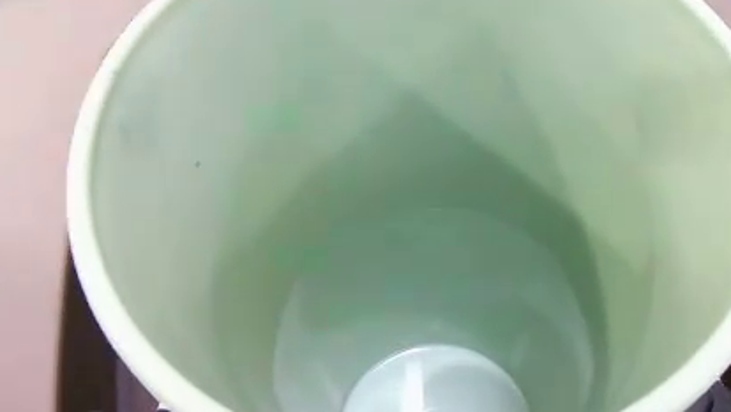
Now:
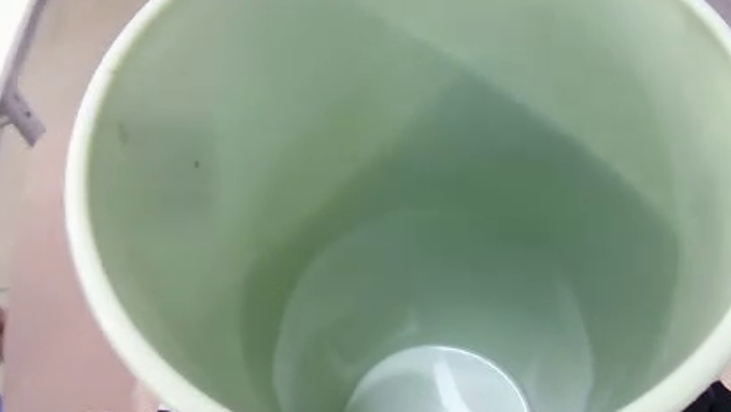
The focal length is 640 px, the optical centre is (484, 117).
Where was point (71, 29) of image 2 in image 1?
out of view
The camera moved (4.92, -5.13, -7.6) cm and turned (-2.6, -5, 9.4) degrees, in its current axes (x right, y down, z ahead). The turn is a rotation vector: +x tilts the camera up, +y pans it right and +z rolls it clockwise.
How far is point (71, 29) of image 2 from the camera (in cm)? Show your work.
Same point in image 1: out of view, so can't triangulate
Depth by eye ≈ 221.6 cm
